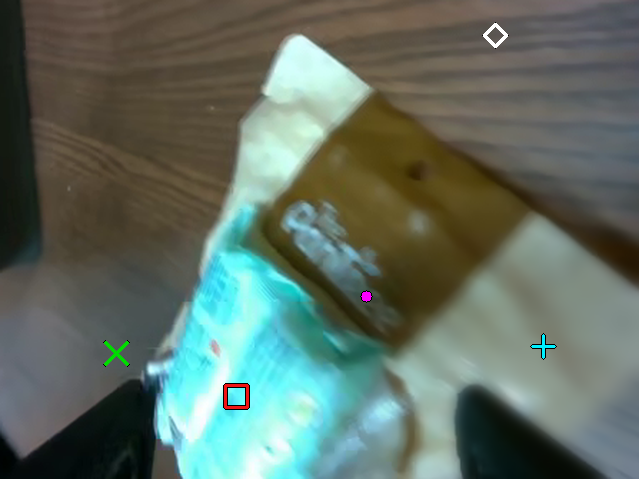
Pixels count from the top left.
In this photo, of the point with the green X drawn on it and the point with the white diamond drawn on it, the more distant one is the point with the green X drawn on it.
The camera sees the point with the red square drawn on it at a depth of fifteen centimetres.
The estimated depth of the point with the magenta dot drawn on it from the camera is fifteen centimetres.
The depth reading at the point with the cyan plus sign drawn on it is twelve centimetres.
